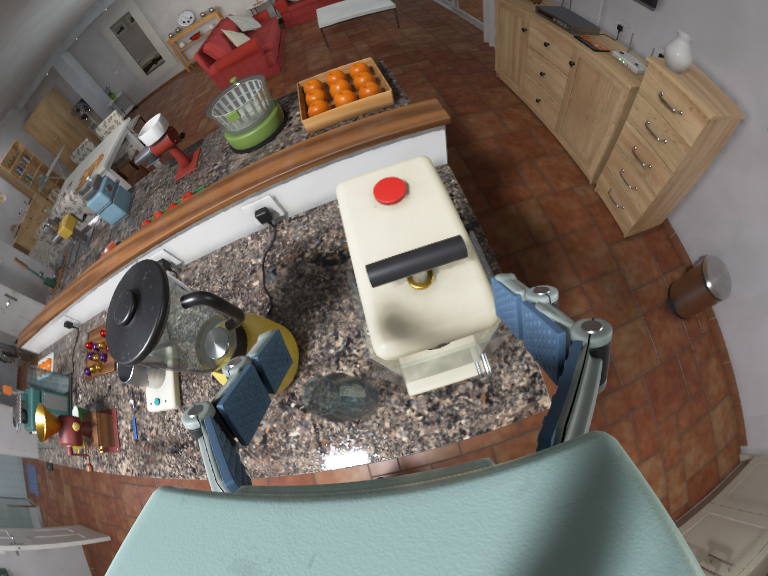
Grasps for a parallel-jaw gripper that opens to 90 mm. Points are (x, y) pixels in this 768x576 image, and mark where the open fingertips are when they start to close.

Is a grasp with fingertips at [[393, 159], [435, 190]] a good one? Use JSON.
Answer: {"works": false, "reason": "misses"}

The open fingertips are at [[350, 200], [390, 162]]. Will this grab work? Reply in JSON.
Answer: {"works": false, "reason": "misses"}

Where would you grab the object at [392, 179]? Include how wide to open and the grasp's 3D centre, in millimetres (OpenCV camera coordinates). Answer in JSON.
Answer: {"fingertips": [[364, 200], [416, 185]], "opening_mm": 57, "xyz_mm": [7, -101, 316]}

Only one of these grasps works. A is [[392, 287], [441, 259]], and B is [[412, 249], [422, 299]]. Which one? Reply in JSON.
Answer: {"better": "B", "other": "too_narrow"}

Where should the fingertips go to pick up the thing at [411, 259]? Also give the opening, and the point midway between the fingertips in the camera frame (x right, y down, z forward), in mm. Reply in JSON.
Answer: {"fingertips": [[416, 244], [424, 302]], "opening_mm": 56, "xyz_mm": [31, -14, 263]}

